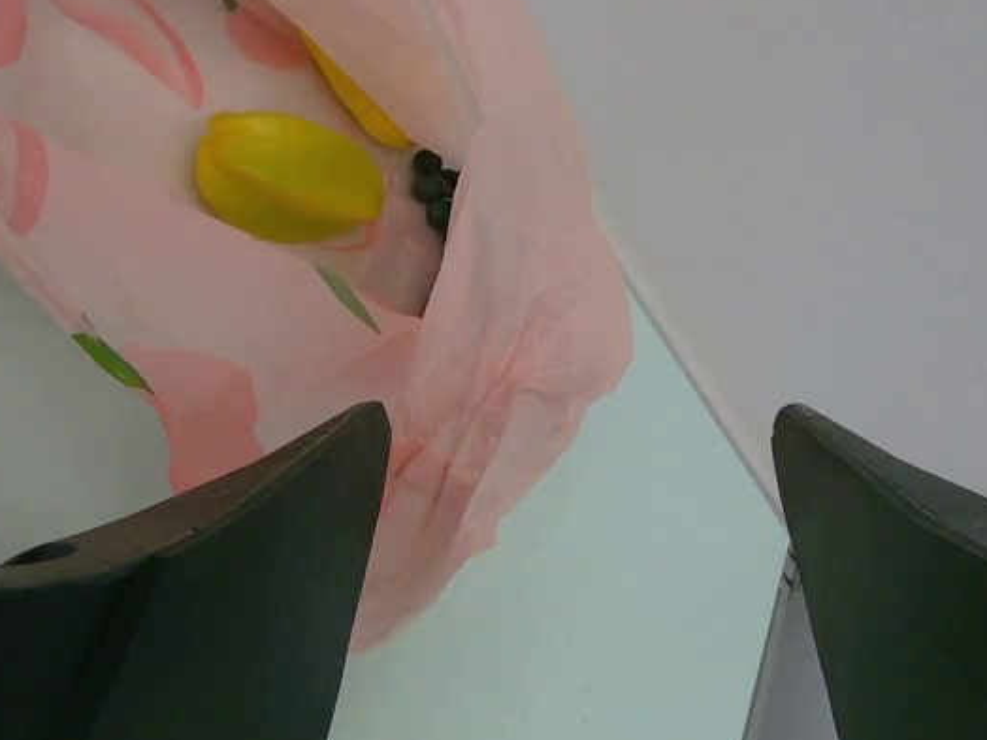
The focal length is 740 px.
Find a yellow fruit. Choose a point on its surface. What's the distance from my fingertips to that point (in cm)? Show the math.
Where the fingertips would meet: at (578, 419), depth ≈ 14.9 cm
Yellow fruit: at (289, 176), depth ≈ 33.7 cm
Forward = object depth - fingertip depth = 33.7 - 14.9 = 18.8 cm
Right of the fingertips ≈ -13.5 cm
Down from the fingertips ≈ -9.1 cm
Straight-line distance = √(forward² + right² + down²) = √(18.8² + (-13.5)² + (-9.1)²) = 24.9 cm
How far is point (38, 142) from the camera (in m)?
0.214
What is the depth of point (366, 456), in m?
0.137
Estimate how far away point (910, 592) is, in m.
0.088
